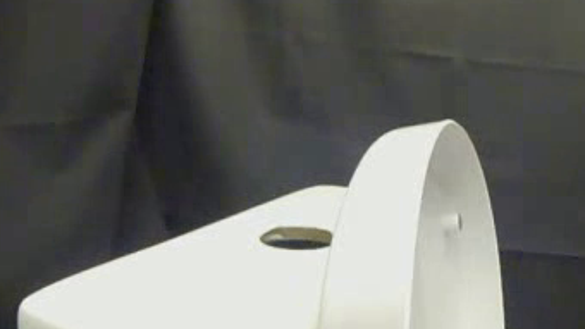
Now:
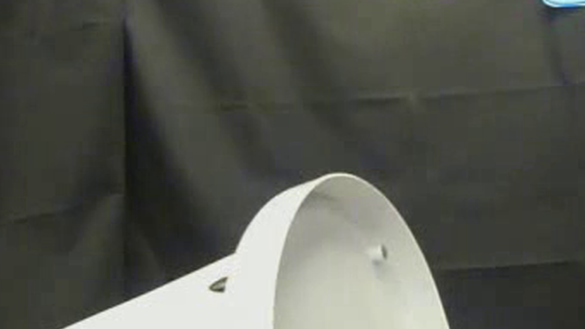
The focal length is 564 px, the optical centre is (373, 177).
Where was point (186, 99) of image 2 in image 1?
[218, 24]
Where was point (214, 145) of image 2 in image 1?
[239, 75]
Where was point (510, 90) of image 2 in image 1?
[562, 69]
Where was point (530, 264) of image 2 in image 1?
[548, 253]
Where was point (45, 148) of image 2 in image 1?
[57, 56]
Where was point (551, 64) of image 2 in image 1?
out of view
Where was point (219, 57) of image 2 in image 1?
out of view
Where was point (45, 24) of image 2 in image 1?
out of view
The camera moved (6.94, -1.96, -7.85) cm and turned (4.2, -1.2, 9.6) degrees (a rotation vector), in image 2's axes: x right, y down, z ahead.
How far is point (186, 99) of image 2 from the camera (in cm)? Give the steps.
In image 1: (218, 24)
Lens distortion: too large to triangulate
Depth: about 110.9 cm
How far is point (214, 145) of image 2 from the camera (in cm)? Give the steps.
In image 1: (239, 75)
Lens distortion: too large to triangulate
Depth: about 111.4 cm
